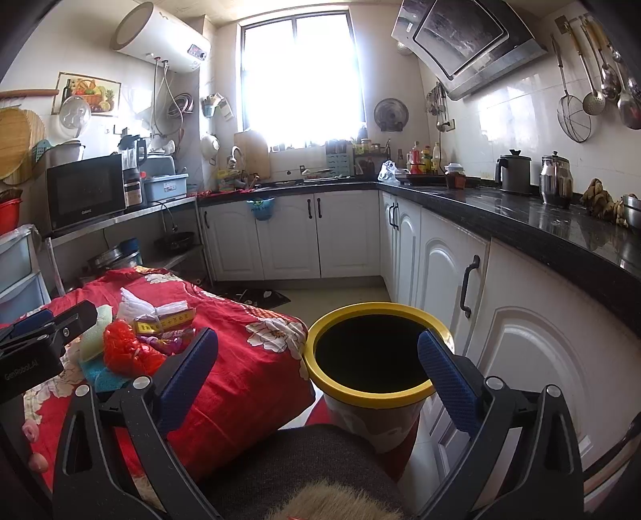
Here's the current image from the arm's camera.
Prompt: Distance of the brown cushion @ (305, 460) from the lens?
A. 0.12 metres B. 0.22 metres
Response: B

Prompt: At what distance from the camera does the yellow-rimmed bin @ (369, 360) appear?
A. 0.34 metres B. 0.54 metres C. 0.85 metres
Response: B

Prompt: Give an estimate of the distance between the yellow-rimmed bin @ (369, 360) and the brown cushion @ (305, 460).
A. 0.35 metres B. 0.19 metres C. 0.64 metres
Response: A

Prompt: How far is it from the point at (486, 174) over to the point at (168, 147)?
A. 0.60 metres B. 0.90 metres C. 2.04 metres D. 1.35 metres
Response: C

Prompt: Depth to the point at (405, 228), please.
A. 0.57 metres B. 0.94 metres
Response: B

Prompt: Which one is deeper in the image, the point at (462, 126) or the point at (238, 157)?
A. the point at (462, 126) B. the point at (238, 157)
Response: B

